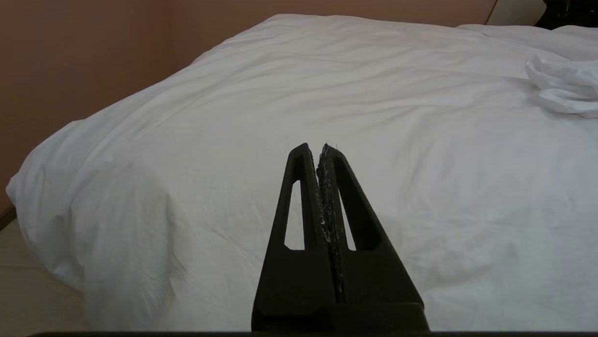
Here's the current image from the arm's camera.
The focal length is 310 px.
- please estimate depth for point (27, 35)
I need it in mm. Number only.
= 1085
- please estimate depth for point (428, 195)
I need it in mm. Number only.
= 384
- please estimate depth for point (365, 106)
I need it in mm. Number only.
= 519
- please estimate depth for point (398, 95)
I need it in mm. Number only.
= 586
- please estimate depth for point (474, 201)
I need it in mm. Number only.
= 385
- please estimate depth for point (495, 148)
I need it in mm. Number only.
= 433
